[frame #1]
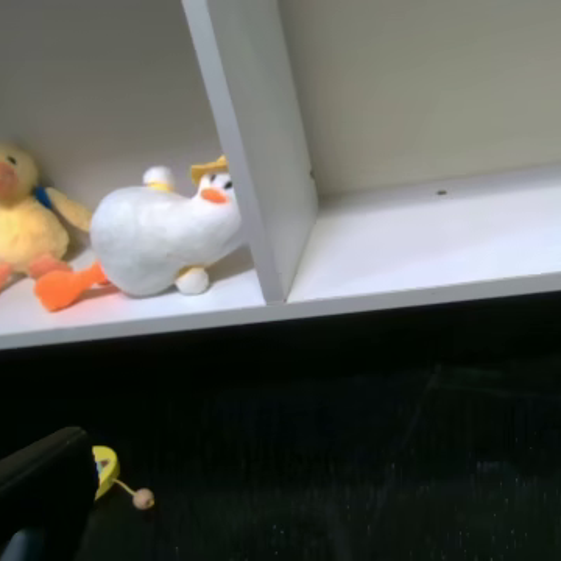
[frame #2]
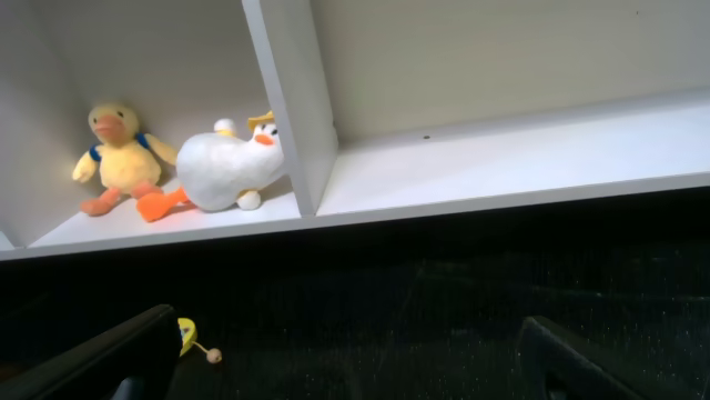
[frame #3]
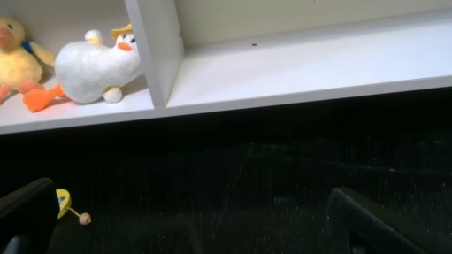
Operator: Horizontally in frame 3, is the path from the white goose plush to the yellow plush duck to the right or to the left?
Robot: left
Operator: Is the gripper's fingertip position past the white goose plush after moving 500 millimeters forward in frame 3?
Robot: yes
